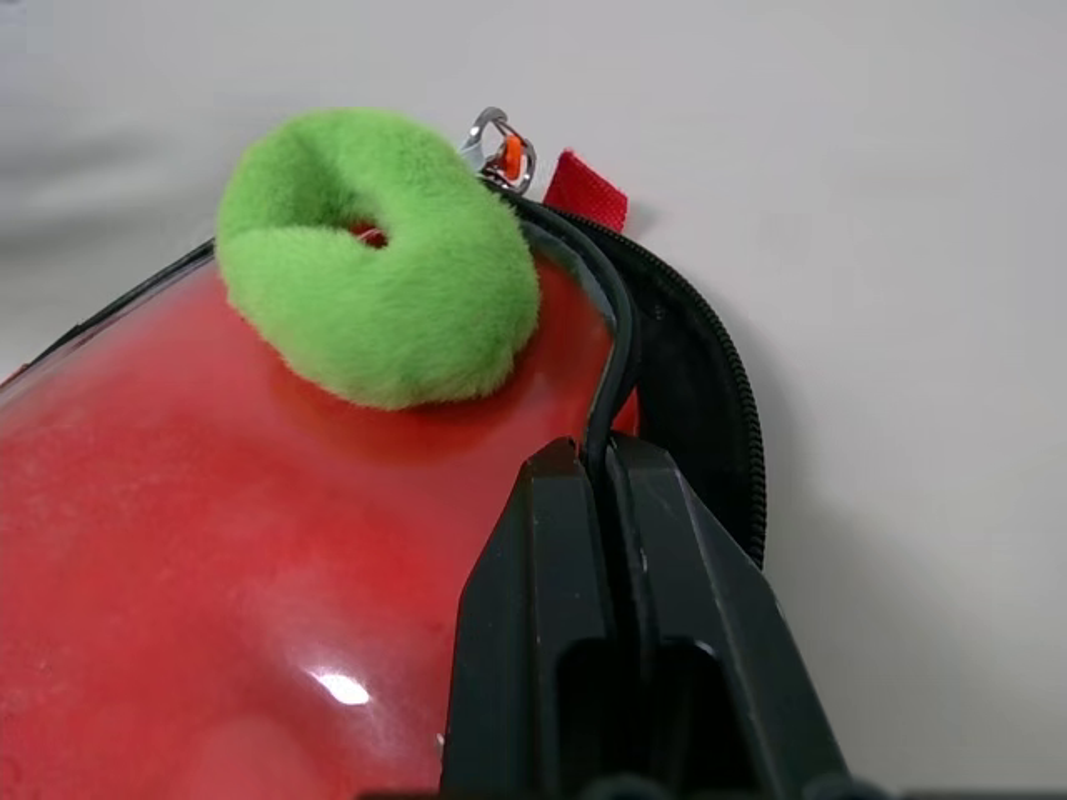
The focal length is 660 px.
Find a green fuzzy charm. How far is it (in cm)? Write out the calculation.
Location: (375, 257)
Edge pixels: (282, 353), (474, 175)
Size in pixels = √((474 − 282)² + (353 − 175)²) = 262 px
True size ≈ 4.7 cm
Distance = focal length × true size / size in pixels = 660 × 4.7 / 262 = 11.8 cm
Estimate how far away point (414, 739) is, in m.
0.086
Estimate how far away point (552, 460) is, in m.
0.085
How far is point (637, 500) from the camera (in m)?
0.073
